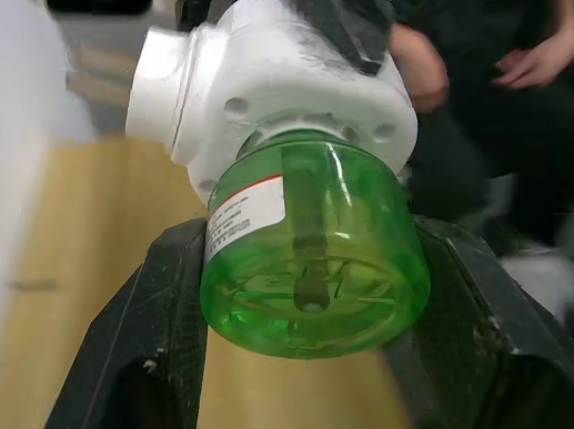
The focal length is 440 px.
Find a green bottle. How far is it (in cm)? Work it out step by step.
Location: (315, 273)
Edges: (207, 244), (419, 244)
Apparent size = 419 − 207 = 212 px
True size ≈ 3.8 cm
Depth = focal length × true size ÷ apparent size = 440 × 3.8 ÷ 212 = 7.9 cm
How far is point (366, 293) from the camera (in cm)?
7.7
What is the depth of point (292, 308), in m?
0.081
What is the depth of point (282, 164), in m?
0.082
